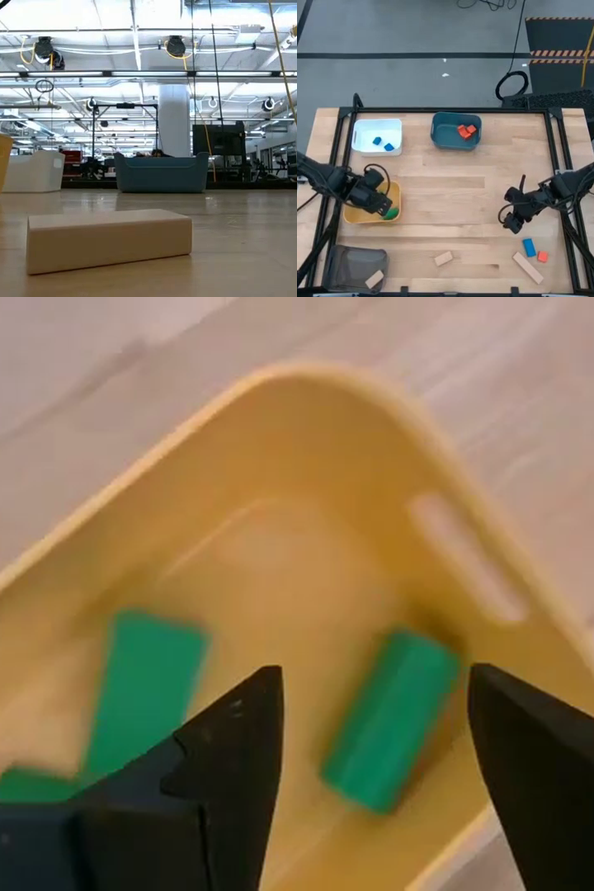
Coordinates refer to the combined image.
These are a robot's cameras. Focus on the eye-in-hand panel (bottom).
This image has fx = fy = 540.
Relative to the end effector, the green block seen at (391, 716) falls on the right.
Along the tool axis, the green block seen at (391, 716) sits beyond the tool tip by 6.4 cm.
